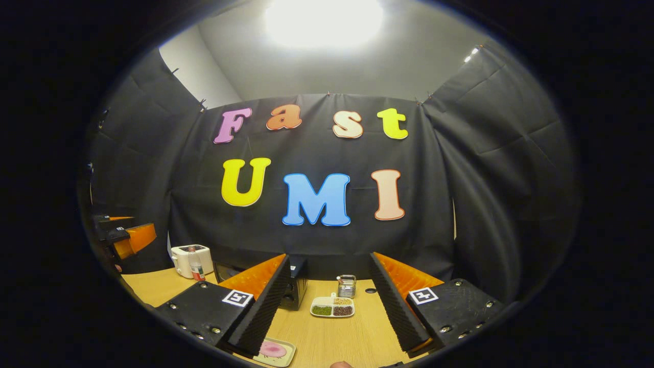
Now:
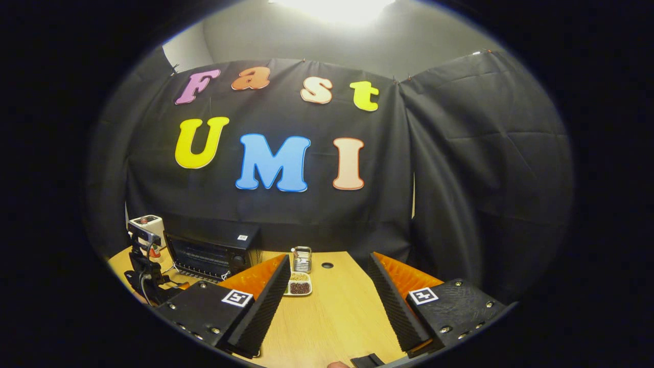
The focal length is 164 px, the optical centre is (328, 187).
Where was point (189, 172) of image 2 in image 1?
[236, 209]
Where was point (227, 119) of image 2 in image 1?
[268, 160]
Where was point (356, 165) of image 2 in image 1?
[395, 195]
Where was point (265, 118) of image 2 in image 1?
[304, 157]
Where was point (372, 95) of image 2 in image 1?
[400, 122]
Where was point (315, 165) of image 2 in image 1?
[356, 200]
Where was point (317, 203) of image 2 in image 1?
[360, 235]
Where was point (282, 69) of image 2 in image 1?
[310, 105]
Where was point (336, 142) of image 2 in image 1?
[374, 175]
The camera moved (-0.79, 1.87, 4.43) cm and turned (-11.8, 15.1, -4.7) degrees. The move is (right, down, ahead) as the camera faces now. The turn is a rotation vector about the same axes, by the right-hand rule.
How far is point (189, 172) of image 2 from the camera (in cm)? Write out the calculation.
In image 1: (236, 209)
Lens distortion: too large to triangulate
Estimated depth ≈ 63.8 cm
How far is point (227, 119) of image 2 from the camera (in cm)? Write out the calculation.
In image 1: (268, 160)
Lens distortion: too large to triangulate
Estimated depth ≈ 68.3 cm
